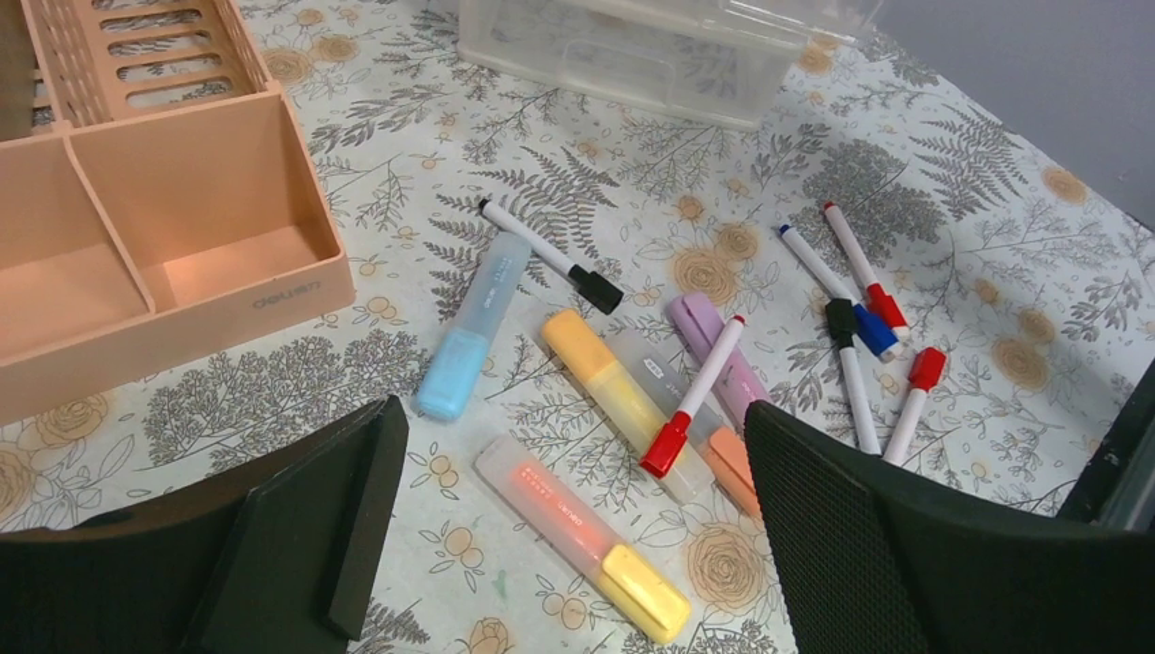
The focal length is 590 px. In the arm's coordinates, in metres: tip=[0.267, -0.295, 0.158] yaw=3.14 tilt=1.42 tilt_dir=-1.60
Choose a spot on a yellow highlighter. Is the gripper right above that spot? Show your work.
Yellow highlighter: at (579, 534)
Spot straight below the gripper: (512, 533)
Error right in the picture: about 0.029 m
Error up in the picture: about -0.002 m
Picture right, in the arm's axes = (cos(yaw), sin(yaw)) = (cos(3.14), sin(3.14)) = (-1.000, 0.002)
Picture up, in the arm's axes = (-sin(yaw), cos(yaw)) = (-0.002, -1.000)
Move = error right * picture right + error up * picture up = 0.029 * (-1.000, 0.002) + (-0.002) * (-0.002, -1.000) = (-0.029, 0.002) m
New position = tip + move = (0.267, -0.295) + (-0.029, 0.002) = (0.238, -0.293) m
Length of the move = sqrt((-0.029)^2 + 0.002^2) = 0.029 m
Lined up (within 0.02 m)? 0.029 >= 0.02, so no
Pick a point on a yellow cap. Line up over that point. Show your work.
Yellow cap: at (635, 586)
Spot straight below the gripper: (512, 533)
Error right in the picture: about 0.053 m
Error up in the picture: about -0.023 m
Picture right, in the arm's axes = (cos(yaw), sin(yaw)) = (cos(3.14), sin(3.14)) = (-1.000, 0.002)
Picture up, in the arm's axes = (-sin(yaw), cos(yaw)) = (-0.002, -1.000)
Move = error right * picture right + error up * picture up = 0.053 * (-1.000, 0.002) + (-0.023) * (-0.002, -1.000) = (-0.053, 0.023) m
New position = tip + move = (0.267, -0.295) + (-0.053, 0.023) = (0.214, -0.272) m
Length of the move = sqrt((-0.053)^2 + 0.023^2) = 0.058 m
Already lined up (within 0.02 m)? 0.058 >= 0.02, so no
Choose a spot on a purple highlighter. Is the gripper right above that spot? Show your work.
Purple highlighter: at (691, 309)
Spot straight below the gripper: (512, 533)
Error right in the picture: about 0.091 m
Error up in the picture: about 0.123 m
Picture right, in the arm's axes = (cos(yaw), sin(yaw)) = (cos(3.14), sin(3.14)) = (-1.000, 0.002)
Picture up, in the arm's axes = (-sin(yaw), cos(yaw)) = (-0.002, -1.000)
Move = error right * picture right + error up * picture up = 0.091 * (-1.000, 0.002) + 0.123 * (-0.002, -1.000) = (-0.091, -0.123) m
New position = tip + move = (0.267, -0.295) + (-0.091, -0.123) = (0.176, -0.418) m
Length of the move = sqrt((-0.091)^2 + (-0.123)^2) = 0.153 m
Lined up (within 0.02 m)? 0.153 >= 0.02, so no
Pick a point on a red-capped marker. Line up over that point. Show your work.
Red-capped marker: at (928, 367)
Spot straight below the gripper: (512, 533)
Error right in the picture: about 0.244 m
Error up in the picture: about 0.105 m
Picture right, in the arm's axes = (cos(yaw), sin(yaw)) = (cos(3.14), sin(3.14)) = (-1.000, 0.002)
Picture up, in the arm's axes = (-sin(yaw), cos(yaw)) = (-0.002, -1.000)
Move = error right * picture right + error up * picture up = 0.244 * (-1.000, 0.002) + 0.105 * (-0.002, -1.000) = (-0.244, -0.105) m
New position = tip + move = (0.267, -0.295) + (-0.244, -0.105) = (0.023, -0.400) m
Length of the move = sqrt((-0.244)^2 + (-0.105)^2) = 0.266 m
Already lined up (within 0.02 m)? 0.266 >= 0.02, so no
